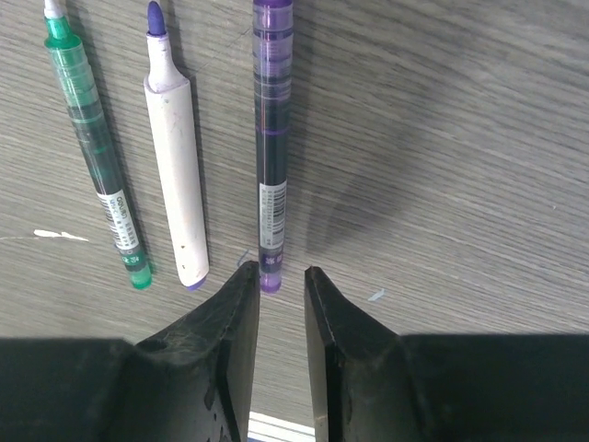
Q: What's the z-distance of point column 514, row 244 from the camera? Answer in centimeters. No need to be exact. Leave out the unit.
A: 14
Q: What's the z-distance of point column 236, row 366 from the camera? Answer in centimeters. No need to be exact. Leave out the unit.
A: 9
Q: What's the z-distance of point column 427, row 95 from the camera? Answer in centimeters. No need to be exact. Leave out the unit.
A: 11
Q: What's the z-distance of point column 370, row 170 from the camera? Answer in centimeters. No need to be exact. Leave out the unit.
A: 13
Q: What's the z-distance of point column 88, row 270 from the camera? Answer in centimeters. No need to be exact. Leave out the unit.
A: 19
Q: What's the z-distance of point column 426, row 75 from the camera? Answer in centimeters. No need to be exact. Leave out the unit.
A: 10
